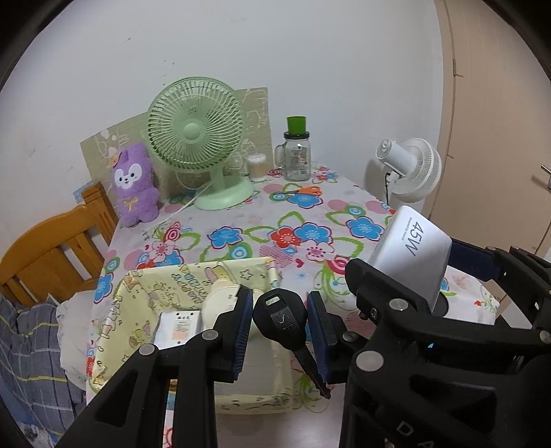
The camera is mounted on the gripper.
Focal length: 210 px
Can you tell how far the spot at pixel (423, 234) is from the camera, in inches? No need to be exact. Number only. 4
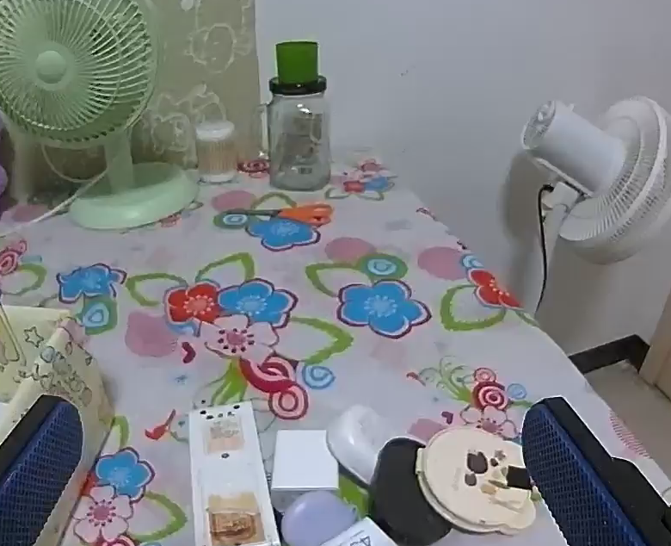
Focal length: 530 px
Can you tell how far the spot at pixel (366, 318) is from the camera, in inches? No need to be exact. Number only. 18
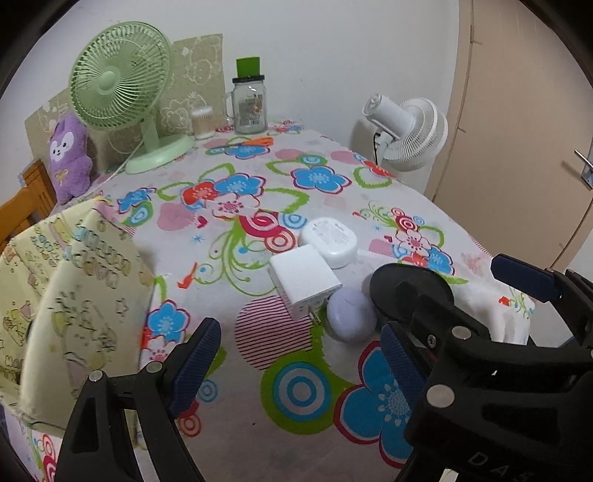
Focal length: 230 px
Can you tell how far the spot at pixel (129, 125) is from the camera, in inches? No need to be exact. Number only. 11
